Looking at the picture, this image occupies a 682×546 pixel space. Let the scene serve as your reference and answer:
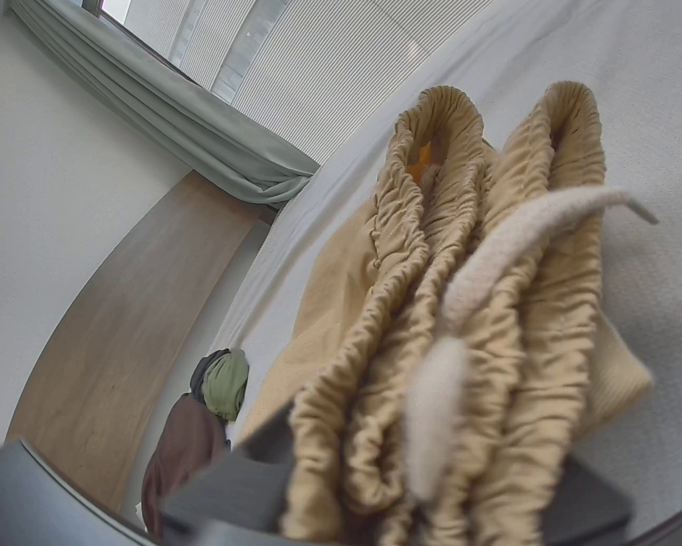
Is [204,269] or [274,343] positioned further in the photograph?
[204,269]

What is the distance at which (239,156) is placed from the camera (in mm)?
1106

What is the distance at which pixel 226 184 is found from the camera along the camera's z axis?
1.16m

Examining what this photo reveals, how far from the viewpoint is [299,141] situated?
3.744ft

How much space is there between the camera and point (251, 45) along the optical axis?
2.846 feet

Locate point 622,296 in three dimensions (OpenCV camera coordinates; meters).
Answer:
(0.093, 0.013, 0.063)

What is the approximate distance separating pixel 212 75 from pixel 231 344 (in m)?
1.12

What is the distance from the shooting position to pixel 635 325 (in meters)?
0.06

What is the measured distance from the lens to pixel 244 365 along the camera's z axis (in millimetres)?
427

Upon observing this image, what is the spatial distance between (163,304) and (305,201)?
24.53 inches

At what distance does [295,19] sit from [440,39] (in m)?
0.55

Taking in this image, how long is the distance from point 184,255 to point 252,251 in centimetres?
30.0

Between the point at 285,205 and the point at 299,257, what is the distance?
0.80 metres

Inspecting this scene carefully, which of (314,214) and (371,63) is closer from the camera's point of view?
(314,214)

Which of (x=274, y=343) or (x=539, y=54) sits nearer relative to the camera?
(x=539, y=54)

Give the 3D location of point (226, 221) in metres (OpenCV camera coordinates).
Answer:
(-0.509, -0.211, 1.176)

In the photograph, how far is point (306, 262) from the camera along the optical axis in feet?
1.46

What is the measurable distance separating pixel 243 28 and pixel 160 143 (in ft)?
2.03

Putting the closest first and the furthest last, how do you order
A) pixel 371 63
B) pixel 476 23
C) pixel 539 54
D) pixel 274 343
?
1. pixel 539 54
2. pixel 274 343
3. pixel 476 23
4. pixel 371 63

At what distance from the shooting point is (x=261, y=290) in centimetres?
65.6

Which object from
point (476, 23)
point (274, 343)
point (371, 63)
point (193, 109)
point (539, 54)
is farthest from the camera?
point (193, 109)

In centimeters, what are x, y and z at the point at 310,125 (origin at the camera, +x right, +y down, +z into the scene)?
(-14.8, -62.0, 107.3)

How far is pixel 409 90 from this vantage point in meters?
0.57
